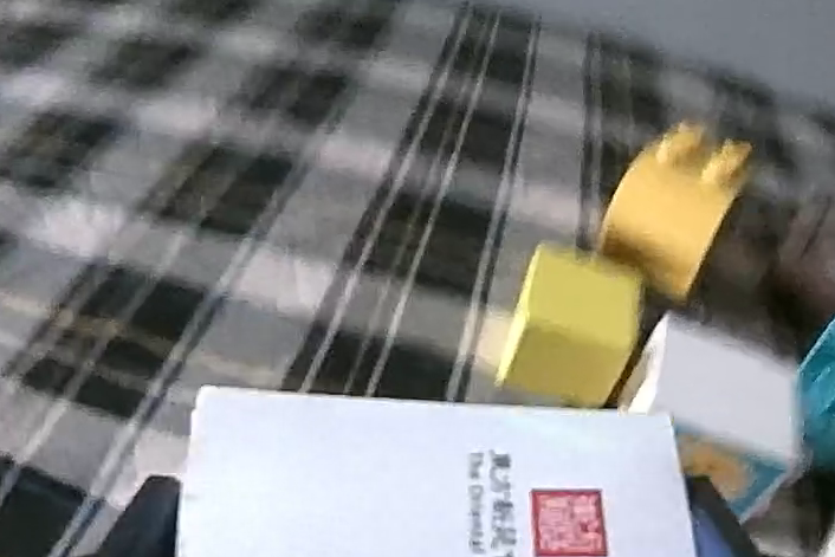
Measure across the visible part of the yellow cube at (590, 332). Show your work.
Physical span ≈ 3.1 cm
Opposite edges: (514, 310), (636, 346)
Span in pixels = √((636 - 514)² + (346 - 310)²) = 127 px
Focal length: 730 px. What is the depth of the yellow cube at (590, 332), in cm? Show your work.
Depth = focal length · physical span / span in pixels = 730 · 3.1 / 127 = 17.8 cm
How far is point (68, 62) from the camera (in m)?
0.273
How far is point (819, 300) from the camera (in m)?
0.217
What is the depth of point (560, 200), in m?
0.251
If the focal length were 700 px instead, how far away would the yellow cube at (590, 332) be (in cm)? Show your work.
Depth = focal length · physical span / span in pixels = 700 · 3.1 / 127 = 17.1 cm
